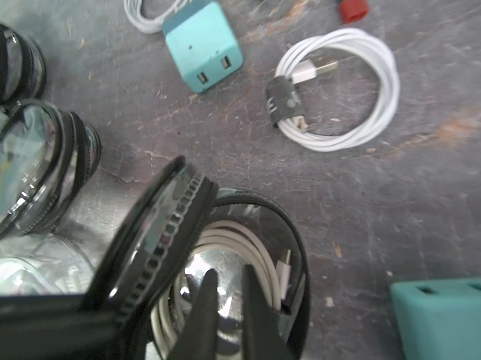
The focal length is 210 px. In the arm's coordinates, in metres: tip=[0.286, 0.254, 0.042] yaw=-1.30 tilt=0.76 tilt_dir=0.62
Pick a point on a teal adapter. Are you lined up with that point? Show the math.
Teal adapter: pixel (199, 36)
Going straight down, the gripper lands at: (228, 285)
Gap right in the image ≈ -0.021 m
Gap up in the image ≈ 0.130 m
Image right, in the arm's axes = (cos(yaw), sin(yaw)) = (cos(-1.30), sin(-1.30)) = (0.267, -0.964)
Image up, in the arm's axes = (-sin(yaw), cos(yaw)) = (0.964, 0.267)
Move = gap right × image right + gap up × image up = -0.021 × (0.267, -0.964) + 0.130 × (0.964, 0.267) = (0.120, 0.055) m
New position = tip + move = (0.286, 0.254) + (0.120, 0.055) = (0.406, 0.309) m
Length of the move = √(0.120² + 0.055²) = 0.132 m
Lined up (within 0.02 m)? 0.132 ≥ 0.02, so no
